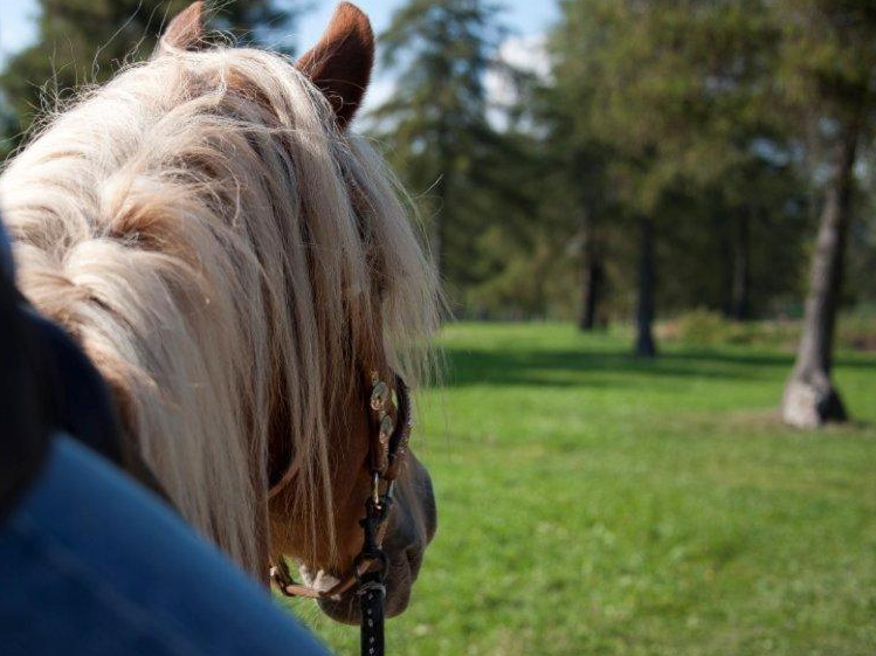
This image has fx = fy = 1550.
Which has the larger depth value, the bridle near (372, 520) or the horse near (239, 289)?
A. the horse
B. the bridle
B

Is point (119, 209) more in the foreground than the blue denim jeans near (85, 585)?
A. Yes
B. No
B

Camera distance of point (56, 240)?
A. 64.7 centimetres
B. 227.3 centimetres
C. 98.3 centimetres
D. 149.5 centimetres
D

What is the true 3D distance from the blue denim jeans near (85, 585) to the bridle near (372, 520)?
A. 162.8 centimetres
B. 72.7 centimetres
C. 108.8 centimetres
B

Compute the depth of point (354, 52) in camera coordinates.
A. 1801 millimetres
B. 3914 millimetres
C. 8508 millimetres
A

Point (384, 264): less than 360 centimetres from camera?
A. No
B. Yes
B

